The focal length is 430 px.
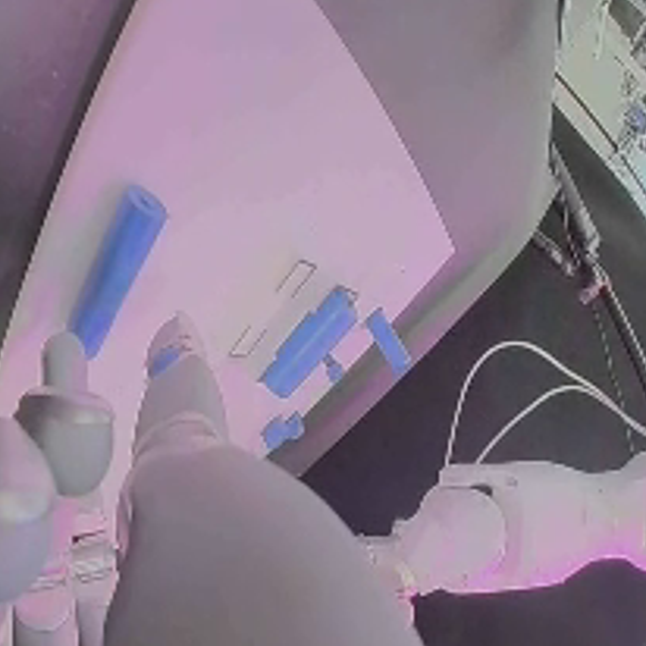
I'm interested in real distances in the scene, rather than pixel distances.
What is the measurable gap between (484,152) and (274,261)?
20.8 cm

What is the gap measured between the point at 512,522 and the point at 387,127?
0.352m

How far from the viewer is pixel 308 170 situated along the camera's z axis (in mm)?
184

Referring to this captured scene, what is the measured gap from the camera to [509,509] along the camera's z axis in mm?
427

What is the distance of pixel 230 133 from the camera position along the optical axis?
138 millimetres

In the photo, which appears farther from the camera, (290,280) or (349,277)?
(349,277)

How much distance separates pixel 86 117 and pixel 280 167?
8.5 cm

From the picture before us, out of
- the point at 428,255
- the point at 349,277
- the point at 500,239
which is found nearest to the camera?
the point at 349,277

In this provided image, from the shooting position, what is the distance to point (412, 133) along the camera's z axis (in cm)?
23.2

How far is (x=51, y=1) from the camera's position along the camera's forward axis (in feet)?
0.241

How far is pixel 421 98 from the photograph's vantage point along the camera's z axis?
21.6 centimetres

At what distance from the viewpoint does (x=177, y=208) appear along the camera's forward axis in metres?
0.141

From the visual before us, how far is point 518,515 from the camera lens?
1.386 feet

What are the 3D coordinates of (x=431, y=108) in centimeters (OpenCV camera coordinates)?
(6.2, -9.2, 23.0)

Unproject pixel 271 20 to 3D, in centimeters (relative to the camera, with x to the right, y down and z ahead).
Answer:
(-1.0, -7.3, 12.2)

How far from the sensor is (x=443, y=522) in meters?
0.413

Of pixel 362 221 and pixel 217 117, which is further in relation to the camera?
pixel 362 221

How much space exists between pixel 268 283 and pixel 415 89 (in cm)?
10.7

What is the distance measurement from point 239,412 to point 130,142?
226 mm

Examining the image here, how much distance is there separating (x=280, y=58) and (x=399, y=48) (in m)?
0.068

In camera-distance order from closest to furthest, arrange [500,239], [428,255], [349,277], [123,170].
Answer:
[123,170] < [349,277] < [428,255] < [500,239]

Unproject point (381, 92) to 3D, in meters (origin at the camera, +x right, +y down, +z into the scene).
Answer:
(0.030, -0.080, 0.187)

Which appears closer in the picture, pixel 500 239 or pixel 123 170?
pixel 123 170
